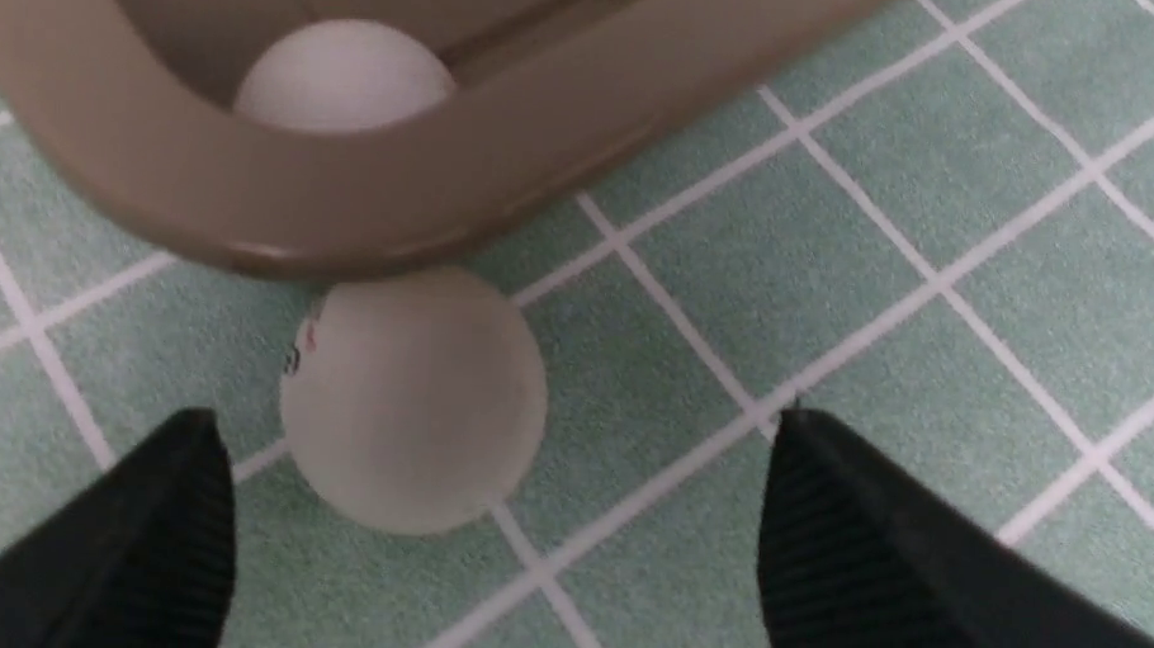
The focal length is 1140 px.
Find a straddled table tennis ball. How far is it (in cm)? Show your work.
Position in the image: (412, 386)
Edges: (284, 426), (544, 383)
Size in the image = sqrt((544 - 284)^2 + (426 - 383)^2) = 264 px
Physical size: about 3.9 cm
Distance = focal length * physical size / size in the image = 1140 * 3.9 / 264 = 16.8 cm
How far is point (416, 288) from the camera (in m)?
0.17
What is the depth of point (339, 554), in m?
0.18
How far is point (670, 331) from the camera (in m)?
0.21
